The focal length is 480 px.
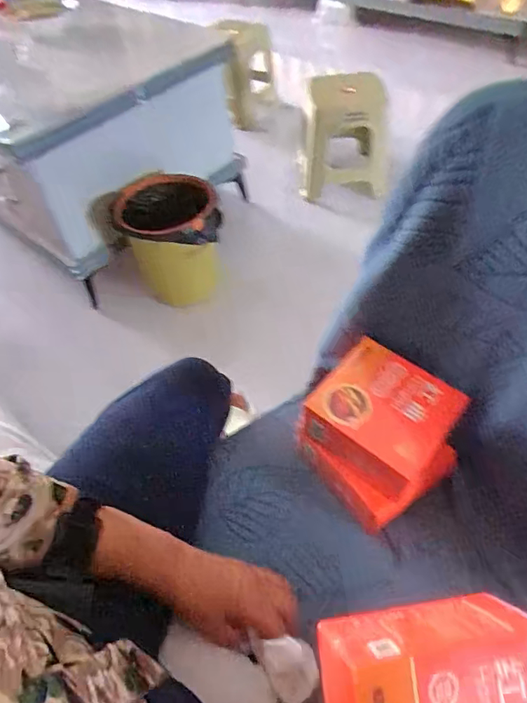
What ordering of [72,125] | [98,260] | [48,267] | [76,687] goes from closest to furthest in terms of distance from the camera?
[76,687] → [72,125] → [98,260] → [48,267]

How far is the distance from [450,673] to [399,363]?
1.067ft

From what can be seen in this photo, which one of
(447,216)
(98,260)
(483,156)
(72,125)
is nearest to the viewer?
(483,156)

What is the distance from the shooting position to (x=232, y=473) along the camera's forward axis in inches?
24.28

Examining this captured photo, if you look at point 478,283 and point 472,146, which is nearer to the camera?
point 472,146

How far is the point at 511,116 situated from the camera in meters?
0.39

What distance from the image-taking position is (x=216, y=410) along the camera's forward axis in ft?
2.16

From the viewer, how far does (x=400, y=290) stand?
1.774ft

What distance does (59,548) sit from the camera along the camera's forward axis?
0.41 metres

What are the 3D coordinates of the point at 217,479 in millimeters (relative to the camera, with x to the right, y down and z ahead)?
(-58, 163, 615)

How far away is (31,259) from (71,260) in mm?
997

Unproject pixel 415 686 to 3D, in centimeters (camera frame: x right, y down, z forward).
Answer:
(8.4, 18.6, 26.8)

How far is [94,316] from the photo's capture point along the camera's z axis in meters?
2.33

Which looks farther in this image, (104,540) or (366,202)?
(366,202)

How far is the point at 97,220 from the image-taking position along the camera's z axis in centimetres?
127.9

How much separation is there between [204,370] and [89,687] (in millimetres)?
420

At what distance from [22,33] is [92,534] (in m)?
1.85

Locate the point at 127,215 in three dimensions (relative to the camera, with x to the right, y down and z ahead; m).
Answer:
(-0.408, -0.408, 1.454)

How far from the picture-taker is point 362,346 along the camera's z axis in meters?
0.56

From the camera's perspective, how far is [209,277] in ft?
4.65

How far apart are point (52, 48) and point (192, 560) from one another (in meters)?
1.78

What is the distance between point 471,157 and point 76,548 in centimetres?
48.4

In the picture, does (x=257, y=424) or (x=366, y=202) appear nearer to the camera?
(x=257, y=424)
